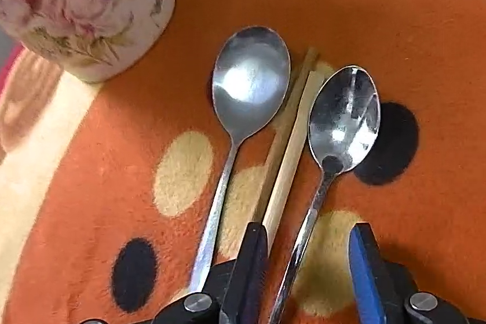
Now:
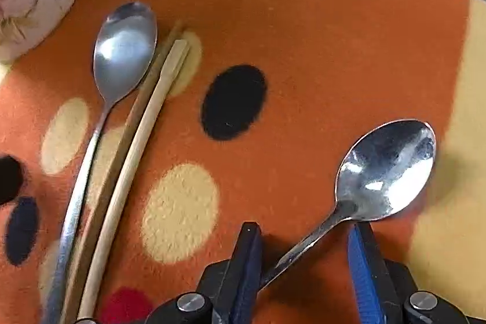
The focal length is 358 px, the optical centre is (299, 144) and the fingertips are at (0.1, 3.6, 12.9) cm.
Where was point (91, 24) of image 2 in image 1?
[201, 46]
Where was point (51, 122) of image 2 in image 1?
[163, 156]
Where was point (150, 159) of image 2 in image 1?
[296, 205]
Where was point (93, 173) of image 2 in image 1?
[225, 217]
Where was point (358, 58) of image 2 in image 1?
out of view
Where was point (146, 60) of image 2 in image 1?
[280, 93]
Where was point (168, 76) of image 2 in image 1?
[308, 112]
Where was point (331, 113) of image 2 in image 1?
[482, 155]
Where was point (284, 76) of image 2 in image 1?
[431, 114]
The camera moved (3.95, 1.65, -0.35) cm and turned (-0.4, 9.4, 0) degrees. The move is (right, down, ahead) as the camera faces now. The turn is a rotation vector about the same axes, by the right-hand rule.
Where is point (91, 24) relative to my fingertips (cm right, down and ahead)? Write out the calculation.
Match in image 1: (201, 46)
Lens distortion: too large to triangulate
Depth ≈ 18.3 cm
Right of the camera ≈ -12.8 cm
Down from the camera ≈ -7.3 cm
Offset = (right, down, depth) − fingertips = (-12.8, -7.3, 18.3) − (0.1, 3.6, 12.9) = (-12.9, -10.9, 5.4) cm
Between the fingers? no
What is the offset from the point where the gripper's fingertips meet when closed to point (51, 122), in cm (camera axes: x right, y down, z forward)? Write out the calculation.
Match in image 1: (163, 156)
Lens distortion: too large to triangulate
Depth ≈ 15.8 cm
Right of the camera ≈ -13.3 cm
Down from the camera ≈ -1.2 cm
Offset = (right, down, depth) − fingertips = (-13.3, -1.2, 15.8) − (0.1, 3.6, 12.9) = (-13.4, -4.8, 2.9) cm
Between the fingers? no
